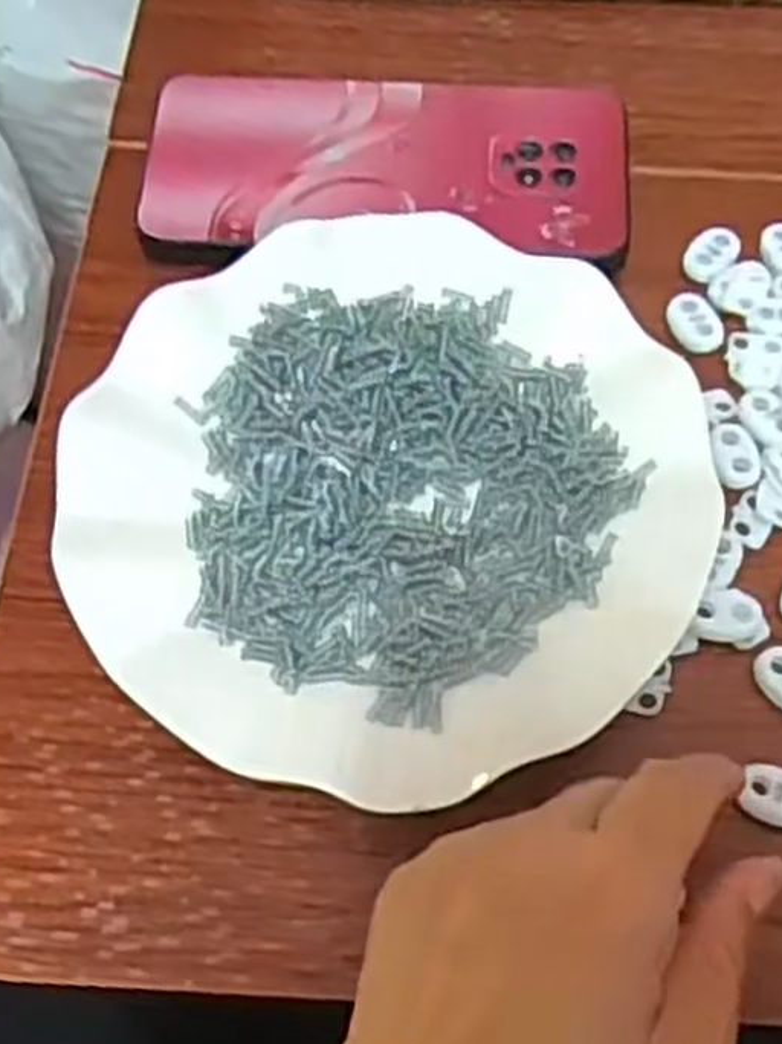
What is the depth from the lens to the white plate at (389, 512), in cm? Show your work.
Edges: (54, 512), (724, 512)
Physical size across the line of sight ≈ 19.7 cm
Size in the image = 724 − 54 = 670 px
Focal length ≈ 1190 px
Depth = focal length × physical size / size in the image = 1190 × 19.7 / 670 = 35.0 cm
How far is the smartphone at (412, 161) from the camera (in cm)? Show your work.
Edges: (148, 155), (629, 180)
Physical size across the line of sight ≈ 16.4 cm
Size in the image = √((629 − 148)² + (180 − 155)²) = 482 px
Depth = focal length × physical size / size in the image = 1190 × 16.4 / 482 = 40.5 cm
